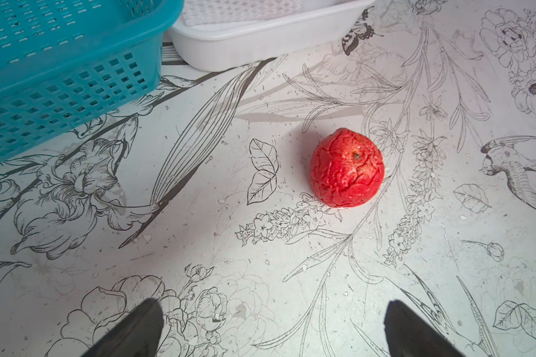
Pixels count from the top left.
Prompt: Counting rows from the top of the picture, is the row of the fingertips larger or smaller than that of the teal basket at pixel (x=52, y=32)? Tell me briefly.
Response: The row number is larger for the fingertips.

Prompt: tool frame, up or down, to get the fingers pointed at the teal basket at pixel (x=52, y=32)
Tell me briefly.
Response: Move up.

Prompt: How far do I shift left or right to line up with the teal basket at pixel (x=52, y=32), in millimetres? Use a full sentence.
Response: The lateral shift required before the jaws line up with the teal basket at pixel (x=52, y=32) is 227 mm to the left.

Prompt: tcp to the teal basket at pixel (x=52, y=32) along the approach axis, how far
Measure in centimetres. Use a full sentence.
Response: In the gripper's forward direction, the gap from the tips to the teal basket at pixel (x=52, y=32) measures 22.1 cm.

